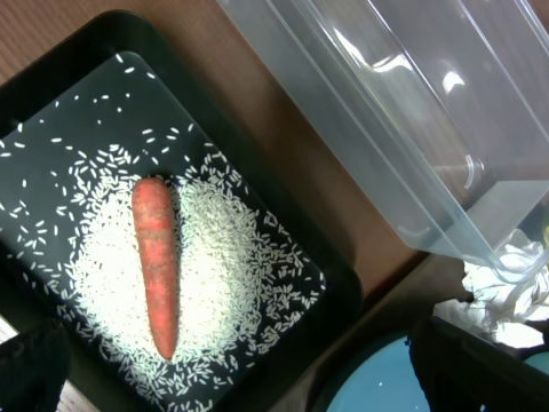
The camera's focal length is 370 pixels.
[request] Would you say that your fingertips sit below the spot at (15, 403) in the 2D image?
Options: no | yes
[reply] no
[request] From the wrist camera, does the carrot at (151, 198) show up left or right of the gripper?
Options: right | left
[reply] left
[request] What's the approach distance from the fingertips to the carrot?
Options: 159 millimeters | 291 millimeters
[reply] 159 millimeters
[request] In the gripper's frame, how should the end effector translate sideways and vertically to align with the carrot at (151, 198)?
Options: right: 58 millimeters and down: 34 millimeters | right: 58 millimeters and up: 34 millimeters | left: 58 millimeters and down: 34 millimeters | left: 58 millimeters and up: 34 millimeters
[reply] left: 58 millimeters and down: 34 millimeters
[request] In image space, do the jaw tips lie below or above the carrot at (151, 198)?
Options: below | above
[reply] below
